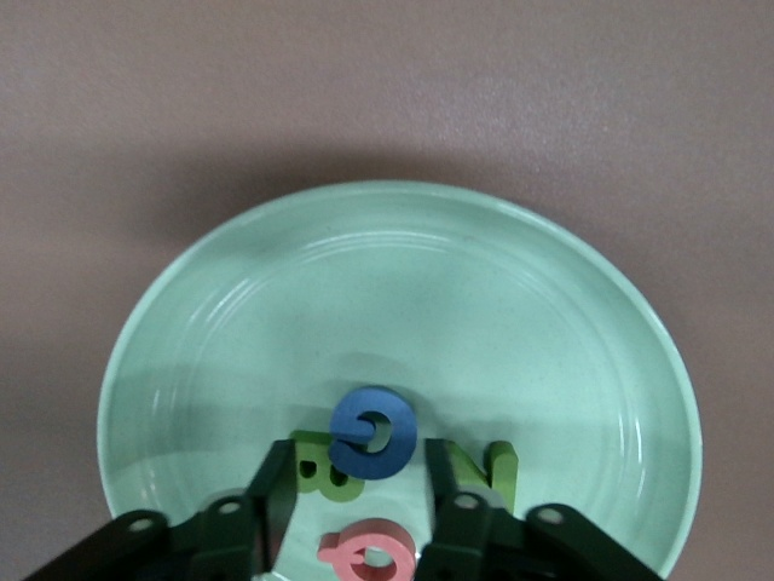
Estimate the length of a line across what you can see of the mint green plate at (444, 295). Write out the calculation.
Physical size ≈ 17.7 cm
Edges: (121, 332), (692, 395)
Apparent size = sqrt((692 - 121)^2 + (395 - 332)^2) = 574 px
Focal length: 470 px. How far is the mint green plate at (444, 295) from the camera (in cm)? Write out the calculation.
Depth = focal length * physical size / apparent size = 470 * 17.7 / 574 = 14.5 cm
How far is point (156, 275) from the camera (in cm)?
16.8
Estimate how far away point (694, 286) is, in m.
0.16
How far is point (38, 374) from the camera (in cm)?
18.1
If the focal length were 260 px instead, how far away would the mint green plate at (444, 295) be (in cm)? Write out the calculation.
Depth = focal length * physical size / apparent size = 260 * 17.7 / 574 = 8.0 cm
